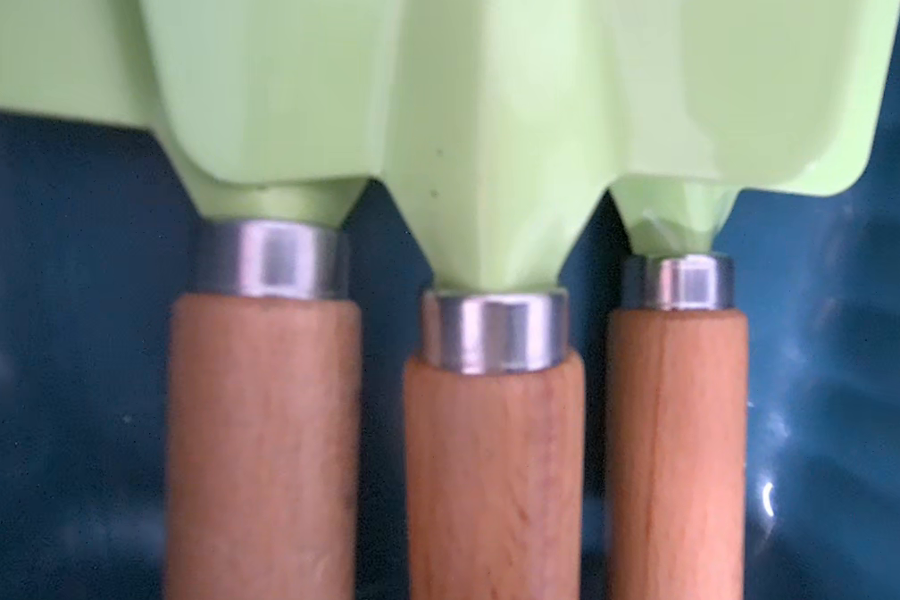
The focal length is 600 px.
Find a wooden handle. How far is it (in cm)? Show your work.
Location: (264, 365)
Endpoints: (164, 581), (353, 586)
Size in pixels = sqrt((353 - 164)^2 + (586 - 581)^2) = 189 px
True size: about 2.0 cm
Distance from the camera = focal length * true size / size in pixels = 600 * 2.0 / 189 = 6.3 cm
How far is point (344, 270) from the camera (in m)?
0.07
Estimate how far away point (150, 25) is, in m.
0.06
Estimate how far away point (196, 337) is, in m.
0.07
